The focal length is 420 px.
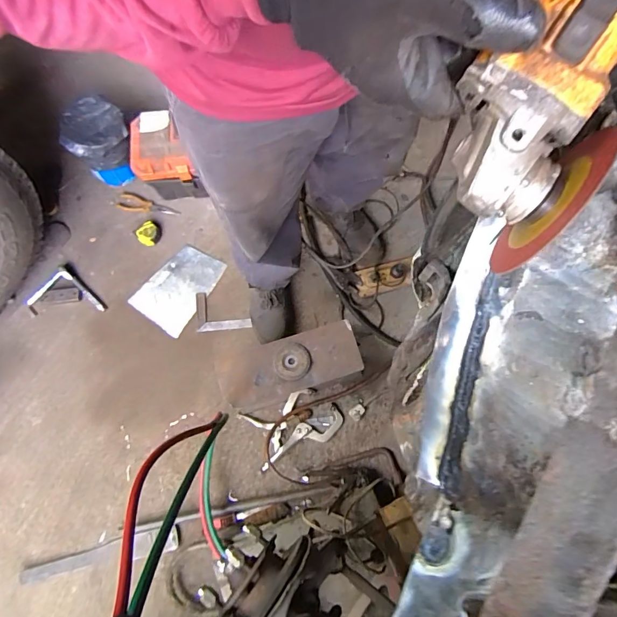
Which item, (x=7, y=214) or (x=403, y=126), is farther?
(x=7, y=214)

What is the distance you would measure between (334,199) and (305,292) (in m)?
0.308

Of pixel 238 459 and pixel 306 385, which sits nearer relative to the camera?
pixel 306 385

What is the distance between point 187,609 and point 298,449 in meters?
0.457

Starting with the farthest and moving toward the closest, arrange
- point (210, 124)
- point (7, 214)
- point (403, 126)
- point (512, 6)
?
1. point (7, 214)
2. point (403, 126)
3. point (210, 124)
4. point (512, 6)

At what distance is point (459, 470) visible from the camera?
241 millimetres

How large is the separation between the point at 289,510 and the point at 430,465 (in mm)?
981

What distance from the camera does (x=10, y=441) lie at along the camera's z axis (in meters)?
1.179

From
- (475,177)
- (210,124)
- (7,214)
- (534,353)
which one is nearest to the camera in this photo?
(475,177)

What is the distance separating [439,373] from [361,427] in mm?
928

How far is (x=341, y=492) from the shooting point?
1.038m

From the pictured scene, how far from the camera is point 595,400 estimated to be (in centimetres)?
17.9

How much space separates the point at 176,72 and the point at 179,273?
0.901 m

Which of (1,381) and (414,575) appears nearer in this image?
(414,575)

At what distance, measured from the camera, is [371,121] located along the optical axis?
2.122 feet

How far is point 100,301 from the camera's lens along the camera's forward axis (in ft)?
4.214

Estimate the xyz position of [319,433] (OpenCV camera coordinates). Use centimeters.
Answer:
(3.0, 34.4, 116.5)

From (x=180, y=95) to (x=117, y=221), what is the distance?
997mm

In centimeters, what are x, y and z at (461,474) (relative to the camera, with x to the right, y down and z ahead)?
(8.7, 9.4, 24.0)

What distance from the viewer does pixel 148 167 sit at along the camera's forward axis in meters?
1.188

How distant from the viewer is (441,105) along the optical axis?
26.9 centimetres

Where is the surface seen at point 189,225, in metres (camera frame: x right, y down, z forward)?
(-0.378, -0.265, 1.343)

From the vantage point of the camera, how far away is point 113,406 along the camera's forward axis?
1.202 metres
